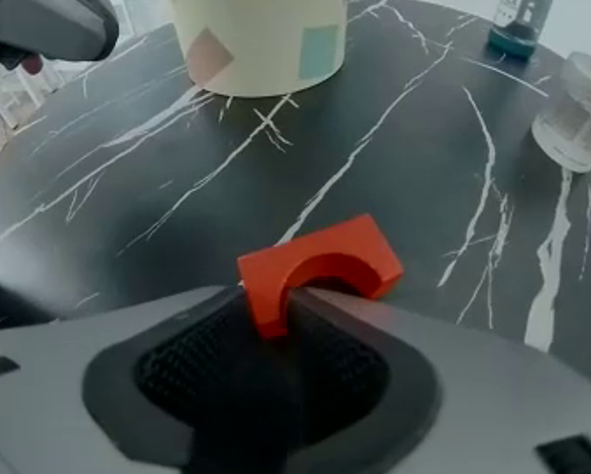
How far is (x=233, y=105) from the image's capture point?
0.204 meters

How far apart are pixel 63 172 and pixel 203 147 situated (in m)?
0.131

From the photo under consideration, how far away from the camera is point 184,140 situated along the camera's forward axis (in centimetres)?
18.6

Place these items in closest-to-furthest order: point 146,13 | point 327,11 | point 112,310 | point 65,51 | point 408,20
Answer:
point 65,51
point 112,310
point 327,11
point 408,20
point 146,13

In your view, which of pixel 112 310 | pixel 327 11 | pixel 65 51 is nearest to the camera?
pixel 65 51

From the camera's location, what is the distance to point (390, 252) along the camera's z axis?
12.9cm

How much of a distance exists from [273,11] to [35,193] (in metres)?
0.247

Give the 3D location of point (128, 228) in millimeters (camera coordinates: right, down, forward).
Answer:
(-105, -1, 152)

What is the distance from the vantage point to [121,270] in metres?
0.139

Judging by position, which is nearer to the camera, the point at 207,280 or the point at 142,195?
the point at 207,280

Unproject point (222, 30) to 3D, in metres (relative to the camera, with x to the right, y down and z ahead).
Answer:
(-0.054, -0.153, 0.154)

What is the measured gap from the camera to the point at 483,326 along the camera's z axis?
12.3cm

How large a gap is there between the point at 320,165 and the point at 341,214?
1.55 inches

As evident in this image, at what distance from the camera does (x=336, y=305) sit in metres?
0.105

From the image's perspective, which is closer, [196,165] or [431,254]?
[431,254]

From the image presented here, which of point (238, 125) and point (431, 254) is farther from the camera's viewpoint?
point (238, 125)

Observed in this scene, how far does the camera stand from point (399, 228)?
149 mm

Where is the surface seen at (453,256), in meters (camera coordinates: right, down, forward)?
(0.087, 0.014, 0.140)

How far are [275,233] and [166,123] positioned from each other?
0.145 meters

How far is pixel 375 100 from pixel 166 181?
0.181 meters

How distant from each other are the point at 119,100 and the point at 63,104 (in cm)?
10.0

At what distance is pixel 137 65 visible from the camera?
0.257 m

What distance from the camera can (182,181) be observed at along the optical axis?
168 millimetres
